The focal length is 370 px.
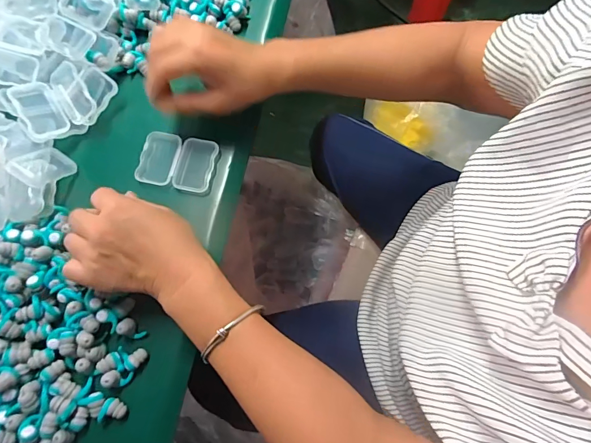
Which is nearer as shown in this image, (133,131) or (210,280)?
(210,280)

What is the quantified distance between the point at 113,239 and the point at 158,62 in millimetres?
154

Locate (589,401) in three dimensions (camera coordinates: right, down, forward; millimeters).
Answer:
(142, 87, 179)

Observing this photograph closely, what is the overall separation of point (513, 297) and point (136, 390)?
31.5cm

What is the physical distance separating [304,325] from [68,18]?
1.528 feet

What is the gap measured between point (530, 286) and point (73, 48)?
0.460 m

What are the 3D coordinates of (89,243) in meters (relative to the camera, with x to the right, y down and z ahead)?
(-0.160, 0.018, 0.292)

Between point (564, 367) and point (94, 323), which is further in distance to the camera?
point (94, 323)

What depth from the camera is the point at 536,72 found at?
10.81 inches

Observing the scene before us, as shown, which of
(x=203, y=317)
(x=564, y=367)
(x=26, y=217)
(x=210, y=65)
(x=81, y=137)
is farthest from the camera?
(x=81, y=137)

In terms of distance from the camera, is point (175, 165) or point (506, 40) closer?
point (506, 40)

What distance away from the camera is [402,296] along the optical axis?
38.7 cm

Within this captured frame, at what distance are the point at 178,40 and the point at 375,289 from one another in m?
0.345

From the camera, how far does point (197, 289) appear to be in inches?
11.30

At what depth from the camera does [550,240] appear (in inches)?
9.30

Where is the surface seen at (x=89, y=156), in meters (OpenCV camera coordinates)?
(-0.222, -0.070, 0.405)

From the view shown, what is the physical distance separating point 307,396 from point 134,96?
0.361 metres

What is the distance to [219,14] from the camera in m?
0.424

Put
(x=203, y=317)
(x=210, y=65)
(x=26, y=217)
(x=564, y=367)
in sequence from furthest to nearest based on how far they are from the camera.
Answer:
(x=26, y=217) > (x=210, y=65) > (x=203, y=317) > (x=564, y=367)

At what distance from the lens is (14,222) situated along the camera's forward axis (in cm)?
35.1

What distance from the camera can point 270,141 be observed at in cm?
120.7

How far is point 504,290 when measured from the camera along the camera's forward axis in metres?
0.253

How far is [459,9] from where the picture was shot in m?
1.280
